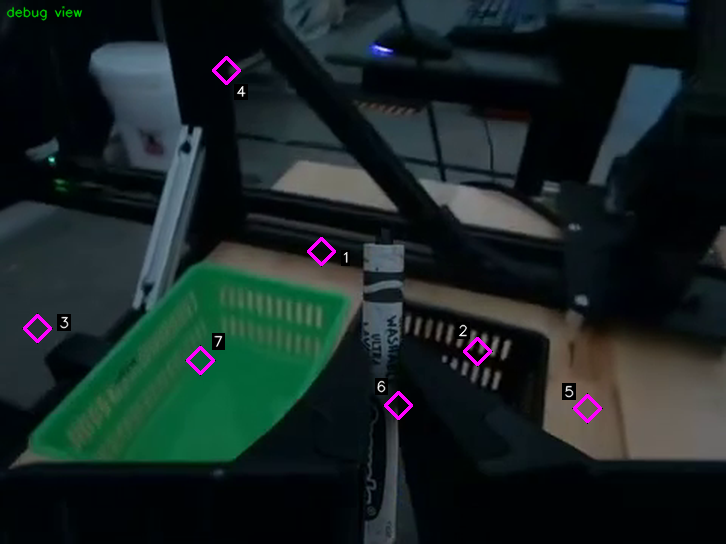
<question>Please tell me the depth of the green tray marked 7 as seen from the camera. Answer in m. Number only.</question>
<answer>0.332</answer>
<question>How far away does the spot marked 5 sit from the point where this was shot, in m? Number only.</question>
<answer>0.318</answer>
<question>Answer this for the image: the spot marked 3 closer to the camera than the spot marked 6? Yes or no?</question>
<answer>No.</answer>
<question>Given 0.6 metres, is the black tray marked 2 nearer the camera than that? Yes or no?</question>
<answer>Yes.</answer>
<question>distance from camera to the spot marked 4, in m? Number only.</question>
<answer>0.362</answer>
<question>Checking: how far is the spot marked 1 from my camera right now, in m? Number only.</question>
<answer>0.427</answer>
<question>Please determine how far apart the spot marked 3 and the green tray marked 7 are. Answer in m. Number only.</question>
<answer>1.103</answer>
